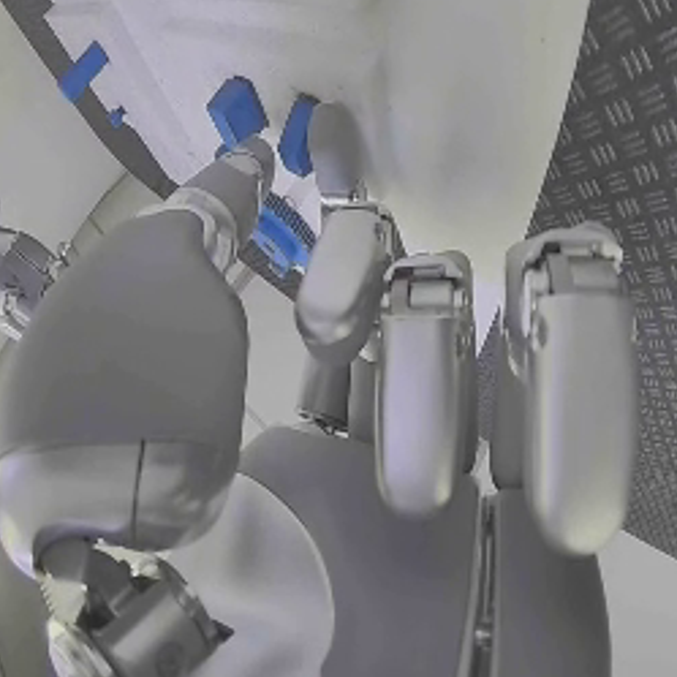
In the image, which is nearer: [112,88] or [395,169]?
[395,169]

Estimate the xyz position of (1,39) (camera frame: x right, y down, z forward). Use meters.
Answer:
(-1.374, -0.894, 0.836)

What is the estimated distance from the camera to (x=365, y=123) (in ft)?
0.346

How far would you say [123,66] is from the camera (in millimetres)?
187

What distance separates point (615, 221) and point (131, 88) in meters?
0.294

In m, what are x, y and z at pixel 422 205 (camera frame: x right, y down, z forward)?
(0.032, -0.038, 0.130)

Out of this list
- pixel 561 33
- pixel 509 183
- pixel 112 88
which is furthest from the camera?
pixel 112 88

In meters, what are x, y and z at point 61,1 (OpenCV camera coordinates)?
(-0.232, -0.215, 0.188)

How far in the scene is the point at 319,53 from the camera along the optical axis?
93mm

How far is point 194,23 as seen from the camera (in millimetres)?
119

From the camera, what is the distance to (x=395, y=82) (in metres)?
0.091

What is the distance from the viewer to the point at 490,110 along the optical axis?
3.20 inches

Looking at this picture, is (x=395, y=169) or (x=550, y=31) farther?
(x=395, y=169)

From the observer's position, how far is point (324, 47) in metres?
0.090

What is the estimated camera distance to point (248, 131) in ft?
0.445

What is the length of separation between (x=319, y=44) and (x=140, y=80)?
0.183 meters

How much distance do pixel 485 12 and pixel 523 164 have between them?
3.7 centimetres

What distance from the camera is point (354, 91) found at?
0.098m

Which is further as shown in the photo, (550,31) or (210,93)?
(210,93)

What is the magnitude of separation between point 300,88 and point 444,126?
0.165 feet

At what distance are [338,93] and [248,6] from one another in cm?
4.1

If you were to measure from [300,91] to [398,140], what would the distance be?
3.6cm

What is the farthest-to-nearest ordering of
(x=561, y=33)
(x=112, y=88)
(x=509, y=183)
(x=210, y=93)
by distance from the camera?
1. (x=112, y=88)
2. (x=210, y=93)
3. (x=509, y=183)
4. (x=561, y=33)
